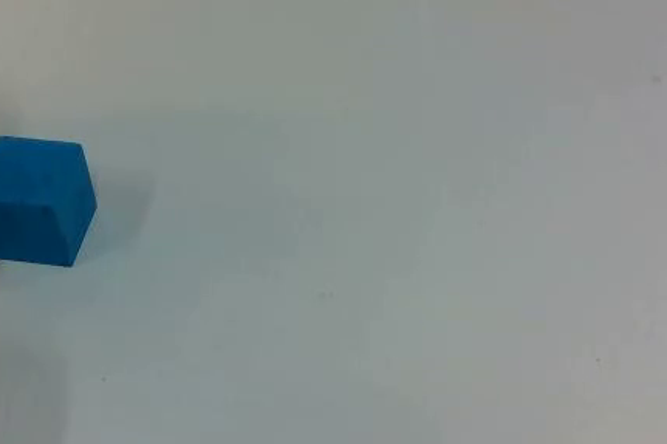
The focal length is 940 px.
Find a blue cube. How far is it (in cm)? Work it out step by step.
Location: (30, 197)
Edges: (25, 260), (37, 140)
Span in the image = sqrt((37 - 25)**2 + (260 - 140)**2) = 121 px
Real span ~ 6.6 cm
Distance from the camera = focal length * real span / span in the image = 940 * 6.6 / 121 = 51.3 cm
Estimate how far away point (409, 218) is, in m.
0.527
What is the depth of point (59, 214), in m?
0.493
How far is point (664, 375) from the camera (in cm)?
45.0
